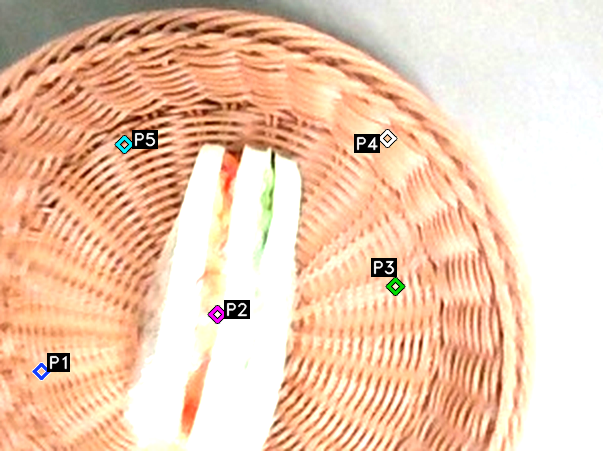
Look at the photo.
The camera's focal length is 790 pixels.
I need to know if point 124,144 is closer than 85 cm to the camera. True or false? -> true
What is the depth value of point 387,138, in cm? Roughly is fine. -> Roughly 34 cm from the viewpoint.
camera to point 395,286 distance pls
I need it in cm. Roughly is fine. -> Maybe 37 cm.
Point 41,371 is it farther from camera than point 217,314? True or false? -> true
